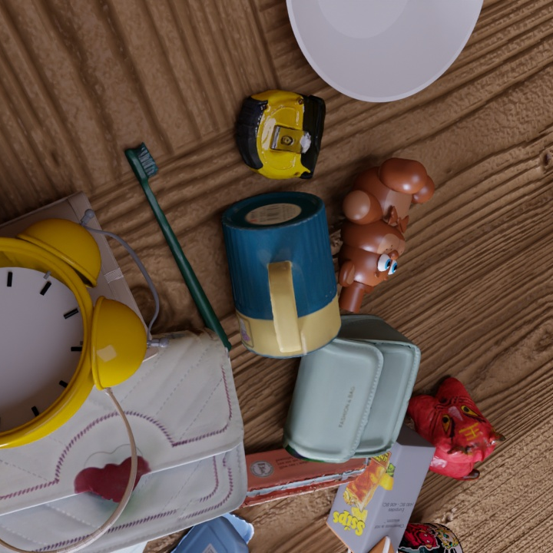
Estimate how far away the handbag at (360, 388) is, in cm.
63.6
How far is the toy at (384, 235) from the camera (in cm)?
57.6
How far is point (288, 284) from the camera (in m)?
0.489
